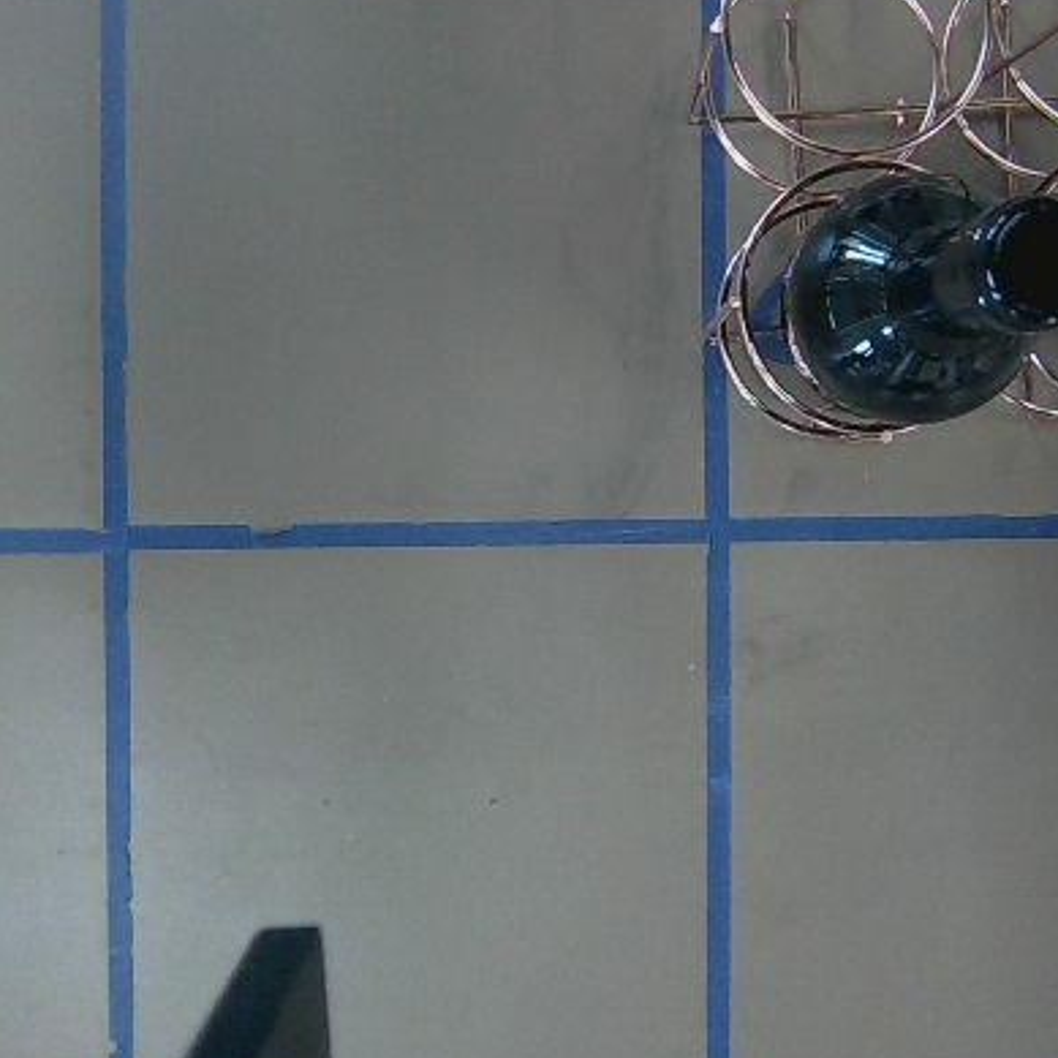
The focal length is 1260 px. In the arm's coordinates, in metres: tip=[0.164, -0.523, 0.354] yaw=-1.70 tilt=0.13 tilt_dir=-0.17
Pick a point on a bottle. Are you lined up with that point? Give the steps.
Bottle: at (923, 286)
Going straight down, the gripper lands at: (636, 661)
Error right in the image ≈ 0.069 m
Error up in the image ≈ 0.113 m
Image right, in the arm's axes = (cos(yaw), sin(yaw)) = (cos(-1.70), sin(-1.70)) = (-0.129, -0.992)
Image up, in the arm's axes = (-sin(yaw), cos(yaw)) = (0.992, -0.129)
Move = error right · image right + error up · image up = 0.069 · (-0.129, -0.992) + 0.113 · (0.992, -0.129) = (0.103, -0.083) m
Goal = tip + move = (0.164, -0.523) + (0.103, -0.083) = (0.267, -0.606) m
Length of the move = √(0.103² + (-0.083)²) = 0.132 m
Lined up (within 0.02 m)? 0.132 ≥ 0.02, so no
